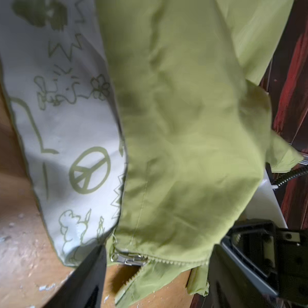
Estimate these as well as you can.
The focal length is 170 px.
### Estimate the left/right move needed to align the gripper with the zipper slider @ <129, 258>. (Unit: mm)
24mm to the left or so.

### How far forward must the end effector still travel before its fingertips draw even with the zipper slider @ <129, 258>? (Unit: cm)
4cm in the pointing direction.

